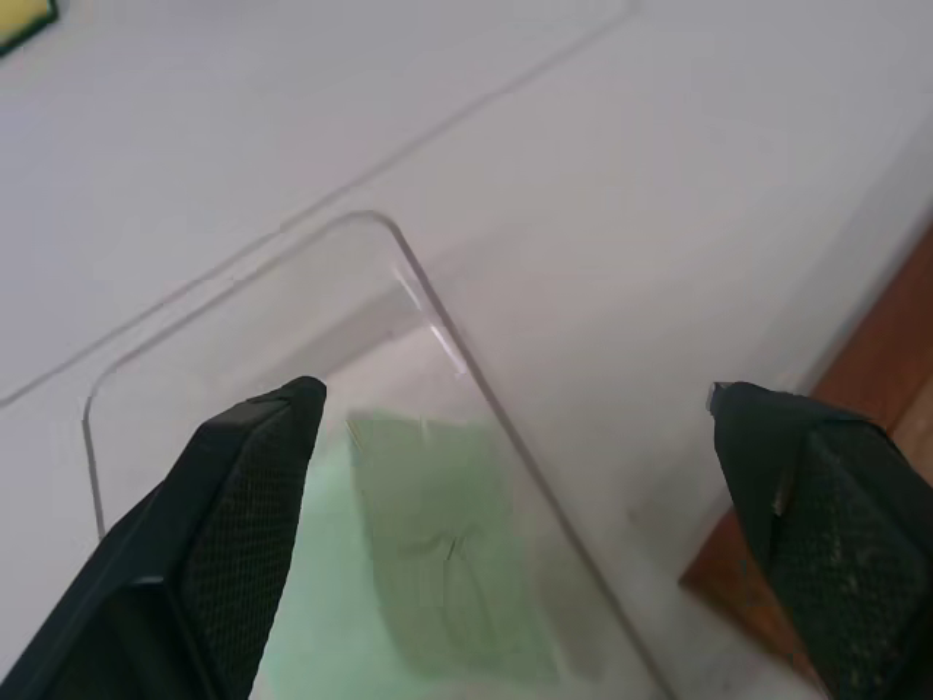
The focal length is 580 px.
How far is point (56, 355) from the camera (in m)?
0.259
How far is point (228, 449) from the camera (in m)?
0.070
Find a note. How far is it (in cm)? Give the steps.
Position in the image: (439, 570)
Edges: (410, 419), (476, 671)
Span in pixels = sqrt((476 - 410)**2 + (671 - 419)**2) = 260 px
True span ~ 7.6 cm
Depth = focal length * true span / span in pixels = 580 * 7.6 / 260 = 17.0 cm
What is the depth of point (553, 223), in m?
0.204
